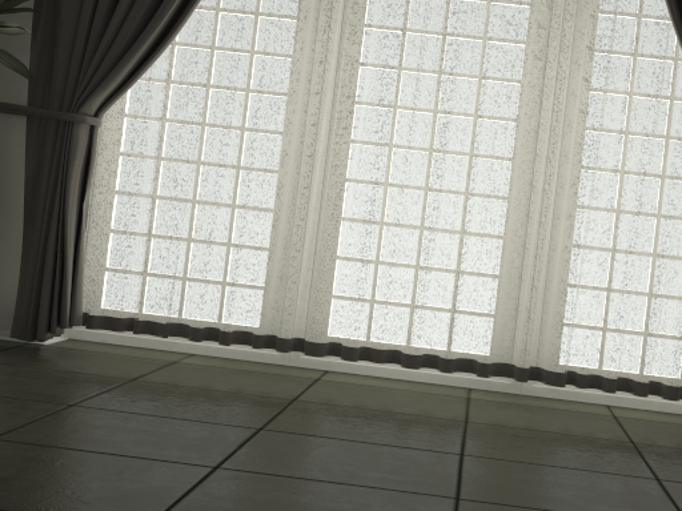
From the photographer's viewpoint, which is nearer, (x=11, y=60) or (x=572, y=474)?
(x=572, y=474)

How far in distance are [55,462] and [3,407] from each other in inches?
26.9

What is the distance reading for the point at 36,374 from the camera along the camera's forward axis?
4.20m

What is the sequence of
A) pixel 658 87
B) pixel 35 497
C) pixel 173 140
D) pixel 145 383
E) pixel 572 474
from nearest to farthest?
1. pixel 35 497
2. pixel 572 474
3. pixel 145 383
4. pixel 658 87
5. pixel 173 140

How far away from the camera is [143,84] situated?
16.0ft

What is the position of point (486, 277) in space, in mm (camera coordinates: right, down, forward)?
(592, 89, 4747)

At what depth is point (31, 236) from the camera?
15.8 ft

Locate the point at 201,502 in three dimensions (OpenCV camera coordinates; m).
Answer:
(-0.31, 0.55, 2.69)

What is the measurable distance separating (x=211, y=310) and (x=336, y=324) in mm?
516

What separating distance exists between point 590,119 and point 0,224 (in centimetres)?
247

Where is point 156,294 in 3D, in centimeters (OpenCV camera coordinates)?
(-75, 16, 488)

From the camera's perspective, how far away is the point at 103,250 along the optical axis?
4.86 meters

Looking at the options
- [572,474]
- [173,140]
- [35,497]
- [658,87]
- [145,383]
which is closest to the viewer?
[35,497]

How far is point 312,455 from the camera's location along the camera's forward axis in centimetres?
331

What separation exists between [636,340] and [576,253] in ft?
1.42

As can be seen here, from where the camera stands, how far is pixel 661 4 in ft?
15.0

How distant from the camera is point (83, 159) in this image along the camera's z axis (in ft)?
15.4

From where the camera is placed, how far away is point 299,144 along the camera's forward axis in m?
5.11

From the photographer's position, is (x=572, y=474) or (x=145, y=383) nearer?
(x=572, y=474)

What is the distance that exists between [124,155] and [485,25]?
156 centimetres

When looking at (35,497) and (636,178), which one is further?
(636,178)

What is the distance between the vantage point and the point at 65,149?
4635 millimetres

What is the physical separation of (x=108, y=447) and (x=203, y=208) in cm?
188
